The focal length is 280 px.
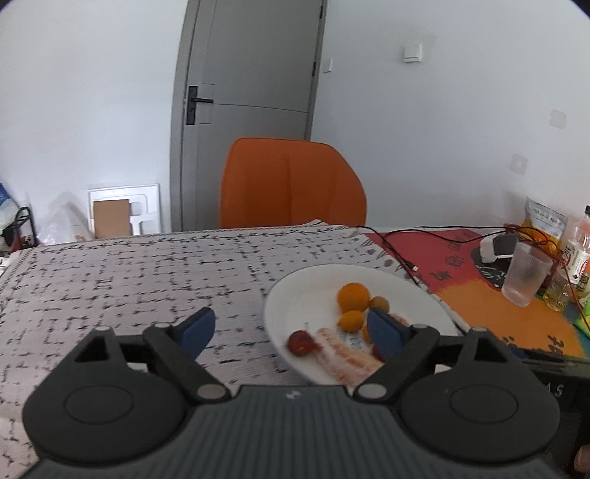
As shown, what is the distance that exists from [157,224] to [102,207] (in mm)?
370

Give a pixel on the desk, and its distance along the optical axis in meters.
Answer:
[129,280], 0.315 meters

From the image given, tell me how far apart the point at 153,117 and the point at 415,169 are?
1.382m

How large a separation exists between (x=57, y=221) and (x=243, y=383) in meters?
1.580

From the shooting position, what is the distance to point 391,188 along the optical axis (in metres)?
1.124

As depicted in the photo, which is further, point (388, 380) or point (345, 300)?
point (345, 300)

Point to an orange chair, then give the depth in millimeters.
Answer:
(291, 184), 814 millimeters

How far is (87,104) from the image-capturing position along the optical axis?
107.4 centimetres

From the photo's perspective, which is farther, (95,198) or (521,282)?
(95,198)

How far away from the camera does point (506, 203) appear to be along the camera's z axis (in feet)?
2.091

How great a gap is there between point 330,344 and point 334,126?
1.457 meters

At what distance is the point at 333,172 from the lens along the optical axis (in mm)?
840

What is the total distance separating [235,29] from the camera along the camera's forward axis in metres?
1.213

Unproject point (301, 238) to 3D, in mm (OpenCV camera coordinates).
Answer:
(15, -15, 496)

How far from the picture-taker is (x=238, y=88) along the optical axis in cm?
140.2

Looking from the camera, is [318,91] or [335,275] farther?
[318,91]

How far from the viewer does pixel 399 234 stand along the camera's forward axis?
1.992 feet

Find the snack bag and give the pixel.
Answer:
(544, 221)

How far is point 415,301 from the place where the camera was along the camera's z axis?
12.03 inches

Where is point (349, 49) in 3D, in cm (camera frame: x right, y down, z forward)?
(31.0, -109.0, 120.8)
